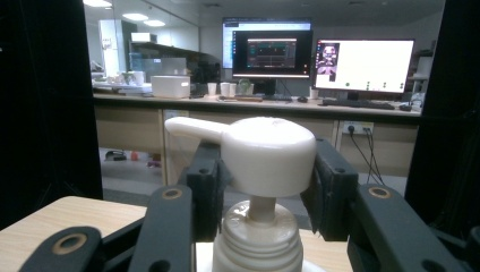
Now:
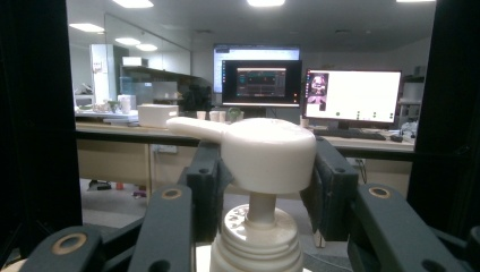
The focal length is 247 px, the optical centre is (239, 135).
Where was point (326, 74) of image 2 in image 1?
[337, 44]
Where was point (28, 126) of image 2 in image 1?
[52, 93]
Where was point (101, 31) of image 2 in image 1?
[108, 6]
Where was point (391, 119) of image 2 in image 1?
[401, 89]
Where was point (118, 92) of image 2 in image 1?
[128, 68]
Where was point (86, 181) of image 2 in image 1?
[103, 152]
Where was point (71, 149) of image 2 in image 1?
[90, 115]
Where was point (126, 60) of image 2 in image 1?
[134, 36]
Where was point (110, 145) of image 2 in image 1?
[125, 116]
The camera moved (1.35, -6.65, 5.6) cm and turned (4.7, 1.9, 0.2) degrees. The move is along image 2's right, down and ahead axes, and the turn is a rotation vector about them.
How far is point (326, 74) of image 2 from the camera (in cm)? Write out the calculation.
In image 1: (337, 44)
Lens distortion: small
Without the rotation = (337, 44) rotated by (-4.7, -1.9, -0.2) degrees = (325, 67)
Shift in y = 67 - 74 = -7 px, too small to triangulate
Depth by eye ≈ 167.0 cm
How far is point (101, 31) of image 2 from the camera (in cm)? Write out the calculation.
In image 1: (108, 6)
Lens distortion: small
Without the rotation = (108, 6) rotated by (-4.7, -1.9, -0.2) degrees = (102, 29)
Shift in y = 29 - 31 = -2 px, too small to triangulate
Depth by eye ≈ 457.2 cm
